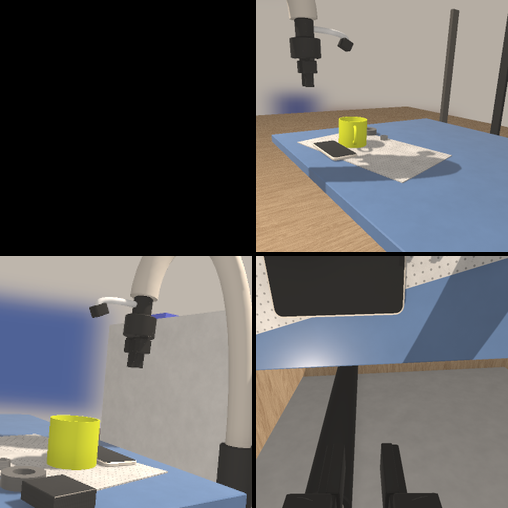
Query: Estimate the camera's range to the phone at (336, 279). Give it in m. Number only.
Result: 0.250
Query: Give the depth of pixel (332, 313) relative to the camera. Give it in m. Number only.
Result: 0.265
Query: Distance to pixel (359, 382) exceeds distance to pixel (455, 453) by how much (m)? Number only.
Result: 0.387
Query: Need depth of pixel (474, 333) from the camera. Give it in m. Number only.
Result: 0.302
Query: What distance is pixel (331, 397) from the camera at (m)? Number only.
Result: 0.697
